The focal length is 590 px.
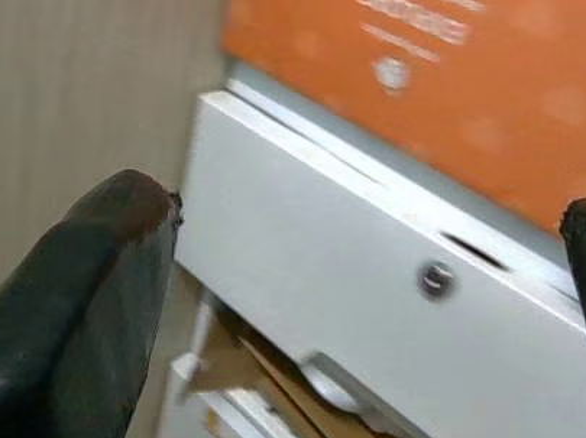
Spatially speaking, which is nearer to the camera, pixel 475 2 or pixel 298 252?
pixel 475 2

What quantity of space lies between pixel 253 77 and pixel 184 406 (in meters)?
0.304

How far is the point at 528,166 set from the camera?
0.274m

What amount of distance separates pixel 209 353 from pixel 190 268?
9.2cm

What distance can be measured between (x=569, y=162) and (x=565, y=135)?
0.013 m

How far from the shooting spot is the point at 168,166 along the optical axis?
1.291 feet

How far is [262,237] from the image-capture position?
0.379 meters

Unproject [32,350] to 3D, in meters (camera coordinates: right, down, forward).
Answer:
(-0.025, 0.013, 0.059)

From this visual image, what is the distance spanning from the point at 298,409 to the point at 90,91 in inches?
10.85

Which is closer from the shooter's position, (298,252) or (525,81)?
(525,81)

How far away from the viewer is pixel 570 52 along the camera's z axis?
24.6 centimetres

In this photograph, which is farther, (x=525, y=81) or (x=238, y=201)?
(x=238, y=201)

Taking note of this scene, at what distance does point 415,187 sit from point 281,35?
0.402 feet

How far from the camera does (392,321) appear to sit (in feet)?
1.077

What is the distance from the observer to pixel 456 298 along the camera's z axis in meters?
0.297

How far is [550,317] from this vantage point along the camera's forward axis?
26.4 centimetres

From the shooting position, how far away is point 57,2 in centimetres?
28.1

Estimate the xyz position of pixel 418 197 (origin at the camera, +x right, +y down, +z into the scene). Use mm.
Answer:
(67, -12, 309)

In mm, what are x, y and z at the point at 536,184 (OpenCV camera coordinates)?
(116, -17, 274)

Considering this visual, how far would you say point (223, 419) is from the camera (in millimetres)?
492

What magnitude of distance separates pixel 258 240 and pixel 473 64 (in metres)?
0.177
